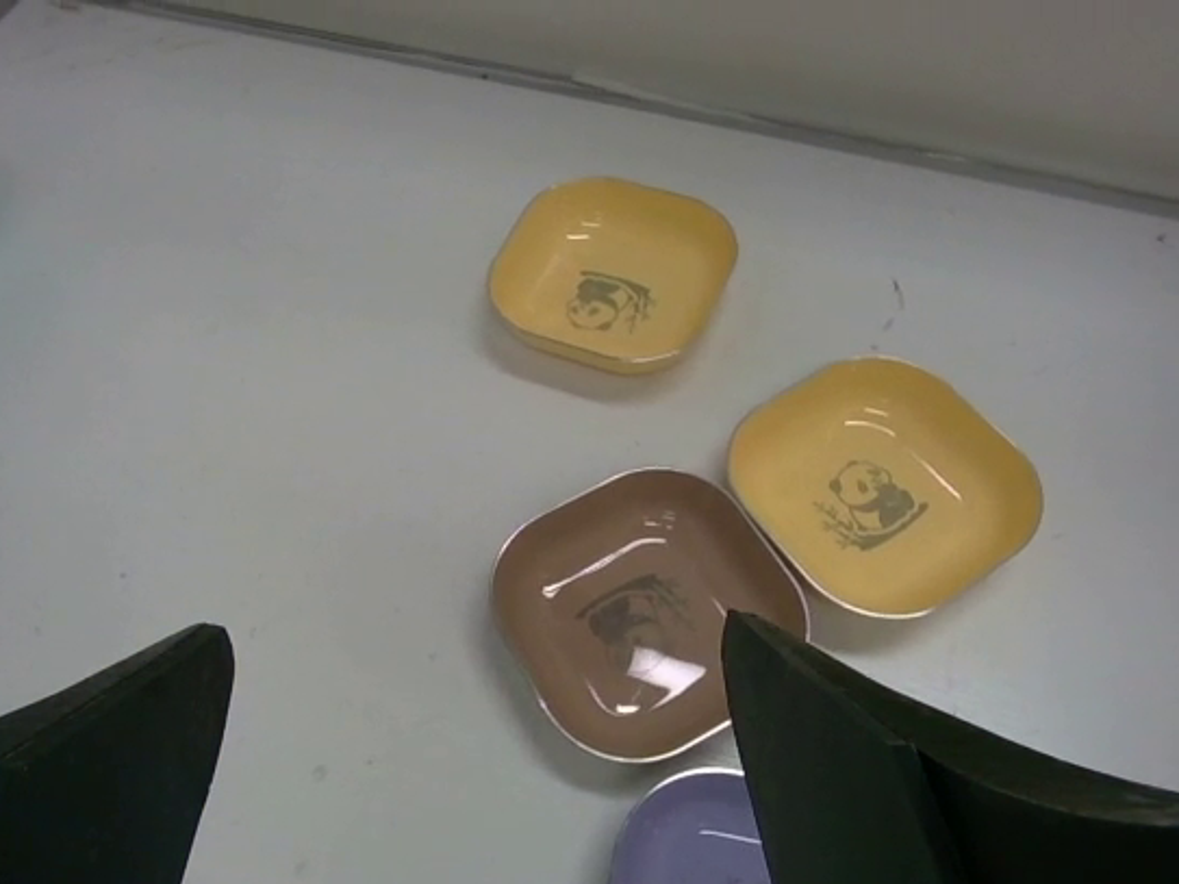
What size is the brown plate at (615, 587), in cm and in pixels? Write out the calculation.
Actual size: about 14.0 cm
Edge pixels: (529, 678), (770, 547)
Size in the image = sqrt((770 - 529)^2 + (678 - 547)^2) = 274 px
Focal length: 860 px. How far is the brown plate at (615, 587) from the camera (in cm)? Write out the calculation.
Depth = focal length * actual size / size in the image = 860 * 14.0 / 274 = 43.9 cm
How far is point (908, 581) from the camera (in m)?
0.454
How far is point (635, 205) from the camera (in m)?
0.573
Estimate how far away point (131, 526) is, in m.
0.517
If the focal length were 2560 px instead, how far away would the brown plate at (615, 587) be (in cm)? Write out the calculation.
Depth = focal length * actual size / size in the image = 2560 * 14.0 / 274 = 130.8 cm
